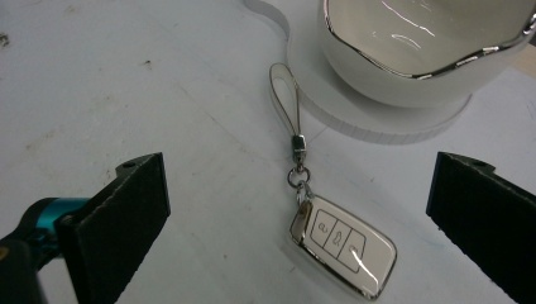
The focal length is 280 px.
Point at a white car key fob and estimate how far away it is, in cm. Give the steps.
Location: (345, 243)
Opposite edges: (327, 267), (359, 220)
Apparent span = √((359 − 327)² + (267 − 220)²) = 57 px
Actual span ≈ 3.5 cm
Depth = focal length × actual span / apparent span = 280 × 3.5 / 57 = 17.2 cm
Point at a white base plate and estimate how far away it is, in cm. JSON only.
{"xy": [377, 123], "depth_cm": 21.2}
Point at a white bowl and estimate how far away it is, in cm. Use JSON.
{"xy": [416, 51], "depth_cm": 23.3}
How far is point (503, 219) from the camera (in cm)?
6.9
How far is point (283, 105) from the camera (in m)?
0.221
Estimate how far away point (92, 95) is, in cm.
24.0
